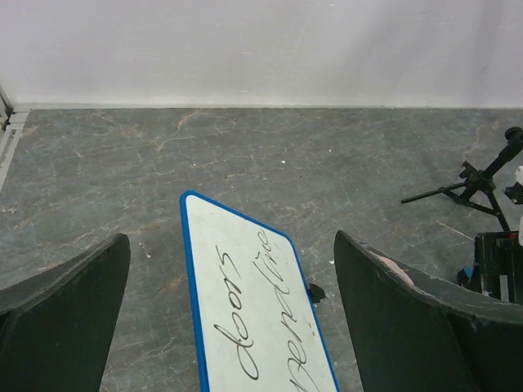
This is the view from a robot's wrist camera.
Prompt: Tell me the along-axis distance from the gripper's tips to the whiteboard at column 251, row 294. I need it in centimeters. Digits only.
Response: 7.5

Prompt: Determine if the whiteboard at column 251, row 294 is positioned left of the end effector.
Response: no

